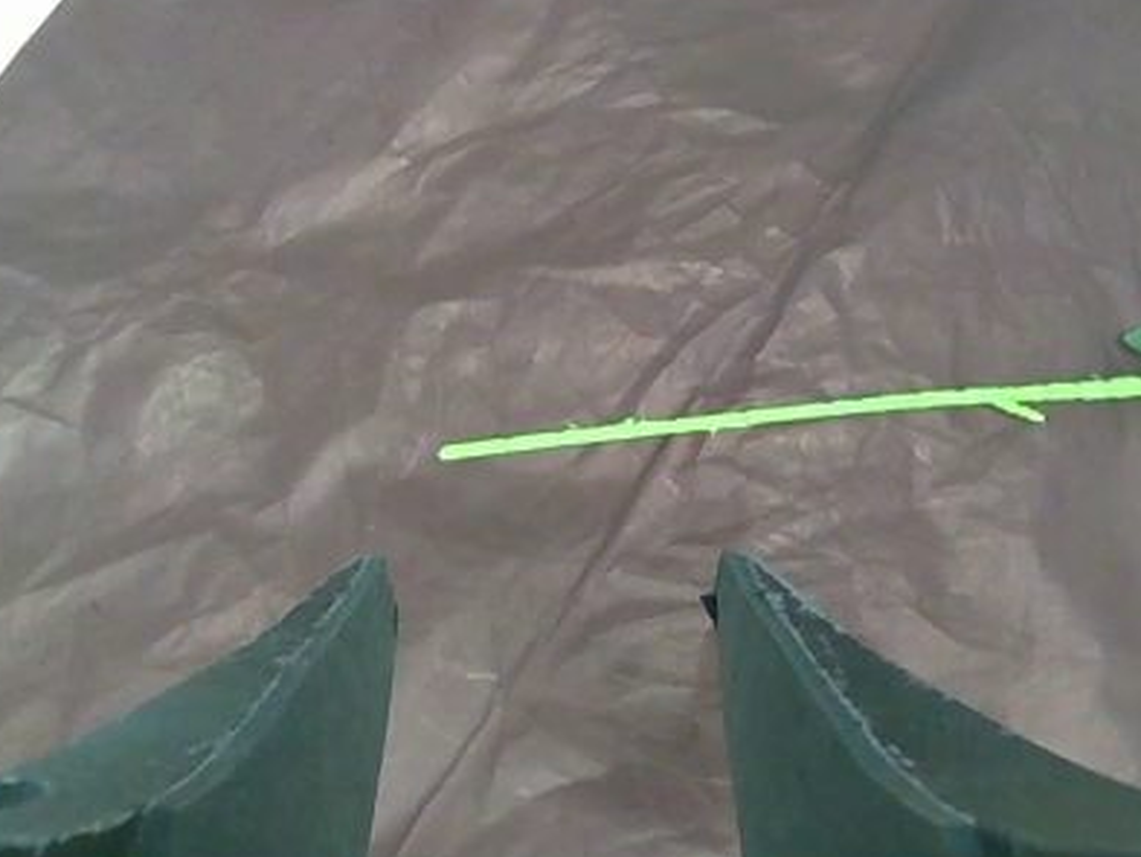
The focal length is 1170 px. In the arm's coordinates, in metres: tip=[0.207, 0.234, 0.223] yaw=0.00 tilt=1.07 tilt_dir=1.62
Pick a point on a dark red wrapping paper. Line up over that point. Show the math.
Dark red wrapping paper: pixel (506, 117)
Spot straight below the gripper: (635, 644)
Offset right in the picture ≈ -0.043 m
Offset up in the picture ≈ 0.180 m
Picture right, in the arm's axes = (cos(yaw), sin(yaw)) = (cos(0.00), sin(0.00)) = (1.000, 0.000)
Picture up, in the arm's axes = (-sin(yaw), cos(yaw)) = (0.000, 1.000)
Move = offset right × picture right + offset up × picture up = -0.043 × (1.000, 0.000) + 0.180 × (0.000, 1.000) = (-0.043, 0.180) m
Target = tip + move = (0.207, 0.234) + (-0.043, 0.180) = (0.164, 0.414) m
Distance to move = √((-0.043)² + 0.180²) = 0.185 m
Lined up before the move (within 0.02 m)? 0.185 ≥ 0.02, so no
